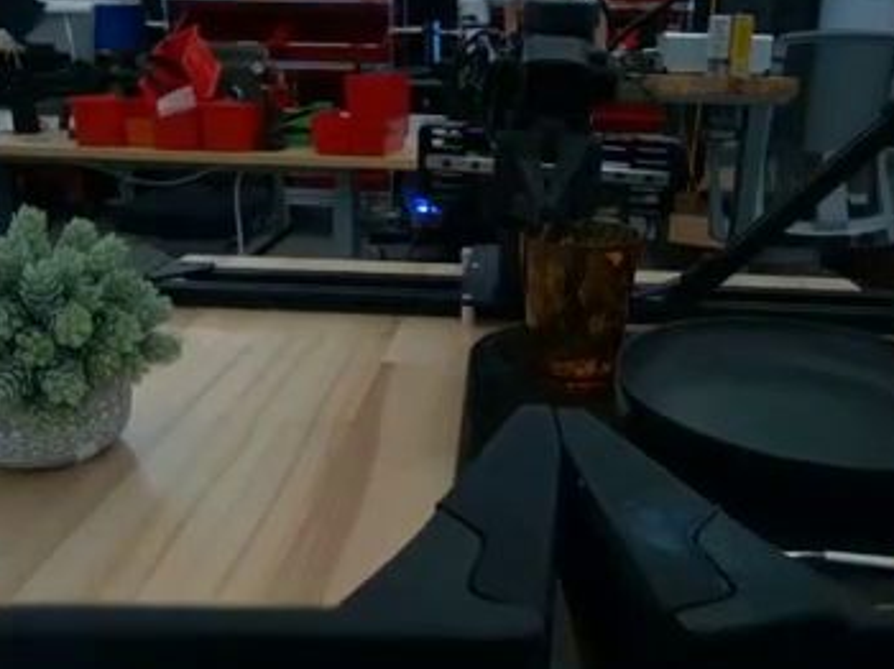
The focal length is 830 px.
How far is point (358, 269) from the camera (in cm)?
88.5
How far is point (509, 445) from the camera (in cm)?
9.2
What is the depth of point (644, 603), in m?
0.068
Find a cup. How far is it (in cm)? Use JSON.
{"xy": [578, 305], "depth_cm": 60.0}
